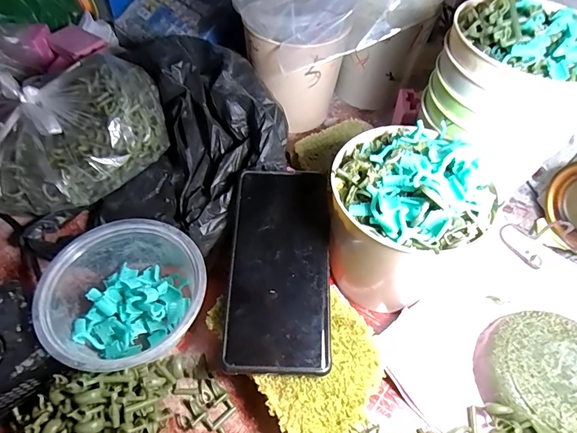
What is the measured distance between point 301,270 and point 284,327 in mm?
44

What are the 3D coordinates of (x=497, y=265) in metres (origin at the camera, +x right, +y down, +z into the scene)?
(0.196, 0.046, 0.366)

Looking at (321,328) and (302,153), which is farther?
(302,153)

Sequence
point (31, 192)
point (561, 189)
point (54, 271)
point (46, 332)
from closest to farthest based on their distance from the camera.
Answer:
point (46, 332) → point (54, 271) → point (31, 192) → point (561, 189)

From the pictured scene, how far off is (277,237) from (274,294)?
4.5 cm

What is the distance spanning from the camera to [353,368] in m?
0.280

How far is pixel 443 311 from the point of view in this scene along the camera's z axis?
1.101 feet

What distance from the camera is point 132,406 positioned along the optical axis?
25.0 centimetres

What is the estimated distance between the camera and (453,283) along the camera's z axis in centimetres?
34.9

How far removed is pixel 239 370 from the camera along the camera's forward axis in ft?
0.858

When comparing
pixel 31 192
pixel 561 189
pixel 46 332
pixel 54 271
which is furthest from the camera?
pixel 561 189

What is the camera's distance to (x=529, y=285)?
360 millimetres

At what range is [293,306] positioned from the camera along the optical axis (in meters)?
0.282

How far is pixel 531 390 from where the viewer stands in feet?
0.906

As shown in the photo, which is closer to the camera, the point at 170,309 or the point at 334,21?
the point at 170,309

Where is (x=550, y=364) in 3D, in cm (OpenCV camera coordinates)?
(19.3, 10.9, 28.6)

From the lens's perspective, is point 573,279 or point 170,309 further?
point 573,279

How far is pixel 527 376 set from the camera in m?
0.281

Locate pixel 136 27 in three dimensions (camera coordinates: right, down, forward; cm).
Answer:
(-21.2, -26.4, 54.5)

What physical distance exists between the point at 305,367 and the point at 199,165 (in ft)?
0.694

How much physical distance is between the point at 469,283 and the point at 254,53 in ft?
1.013

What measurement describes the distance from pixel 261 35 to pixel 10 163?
0.839ft

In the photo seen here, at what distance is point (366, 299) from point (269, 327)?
10.8 centimetres
